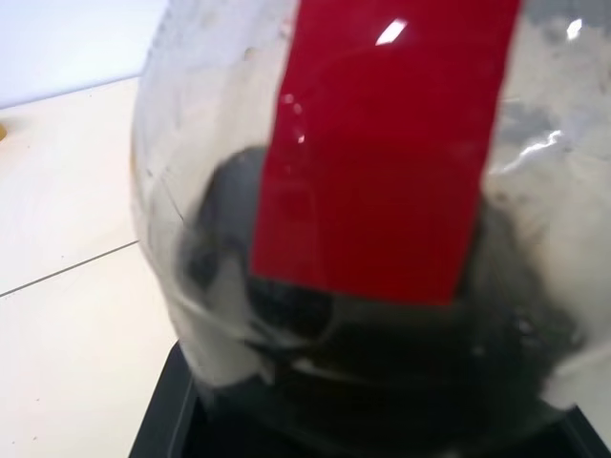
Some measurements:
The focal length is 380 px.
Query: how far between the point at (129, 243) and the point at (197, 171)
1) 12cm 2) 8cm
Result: 1) 12cm
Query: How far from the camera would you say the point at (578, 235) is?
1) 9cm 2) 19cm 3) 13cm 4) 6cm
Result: 3) 13cm
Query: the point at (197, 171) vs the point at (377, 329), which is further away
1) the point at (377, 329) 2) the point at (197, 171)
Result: 2) the point at (197, 171)
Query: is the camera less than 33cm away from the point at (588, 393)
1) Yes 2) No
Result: 1) Yes
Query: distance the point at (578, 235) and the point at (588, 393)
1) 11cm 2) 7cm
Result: 2) 7cm
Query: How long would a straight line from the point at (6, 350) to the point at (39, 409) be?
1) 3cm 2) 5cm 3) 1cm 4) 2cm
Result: 2) 5cm
